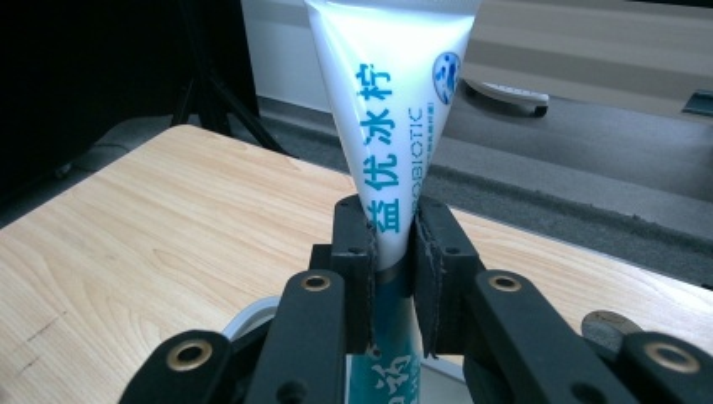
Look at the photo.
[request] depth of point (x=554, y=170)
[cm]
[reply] approximately 137.5 cm
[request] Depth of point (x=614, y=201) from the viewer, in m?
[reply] approximately 1.251 m
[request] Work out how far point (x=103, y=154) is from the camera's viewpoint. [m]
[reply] approximately 1.470 m
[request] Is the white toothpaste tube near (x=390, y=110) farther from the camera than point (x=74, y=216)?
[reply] no
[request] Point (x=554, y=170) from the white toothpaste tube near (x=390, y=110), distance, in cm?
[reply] approximately 149.2 cm
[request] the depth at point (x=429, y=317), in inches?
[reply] approximately 3.2 in
